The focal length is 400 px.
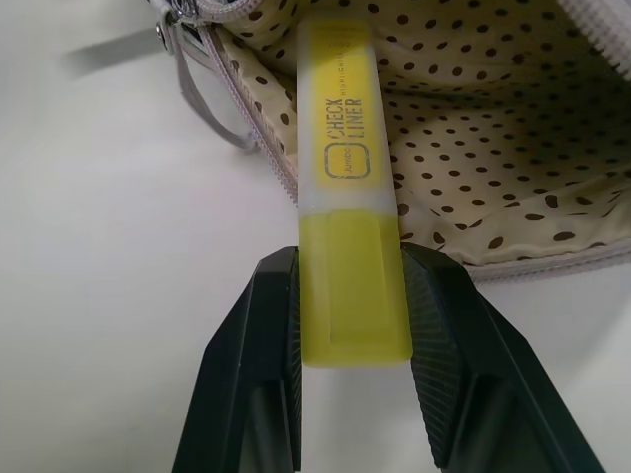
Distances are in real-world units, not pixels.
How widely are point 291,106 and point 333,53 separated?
20 mm

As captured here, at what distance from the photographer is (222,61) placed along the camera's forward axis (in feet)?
0.396

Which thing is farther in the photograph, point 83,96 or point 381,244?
point 83,96

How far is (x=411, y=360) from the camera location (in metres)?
0.086

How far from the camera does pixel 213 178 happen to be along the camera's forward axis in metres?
0.168

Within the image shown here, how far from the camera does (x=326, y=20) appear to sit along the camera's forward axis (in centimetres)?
12.5

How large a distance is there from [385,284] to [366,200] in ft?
0.073

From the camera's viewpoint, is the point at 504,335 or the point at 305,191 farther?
the point at 305,191

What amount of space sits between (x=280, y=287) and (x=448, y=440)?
40 millimetres

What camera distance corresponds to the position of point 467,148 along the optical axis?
145 millimetres

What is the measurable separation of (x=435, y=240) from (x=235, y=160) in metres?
0.096

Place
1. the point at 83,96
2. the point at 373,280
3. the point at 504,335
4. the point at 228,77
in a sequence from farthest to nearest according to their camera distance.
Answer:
the point at 83,96
the point at 228,77
the point at 373,280
the point at 504,335

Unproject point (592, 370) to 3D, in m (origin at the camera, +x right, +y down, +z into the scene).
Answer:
(0.114, 0.055, 0.162)

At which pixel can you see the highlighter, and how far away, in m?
[348, 256], 0.091 m

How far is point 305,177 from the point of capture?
102 millimetres

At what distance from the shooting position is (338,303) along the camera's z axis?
0.087 metres

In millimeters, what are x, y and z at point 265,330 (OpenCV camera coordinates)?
(-8, 16, 66)

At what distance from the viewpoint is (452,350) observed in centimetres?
6.3
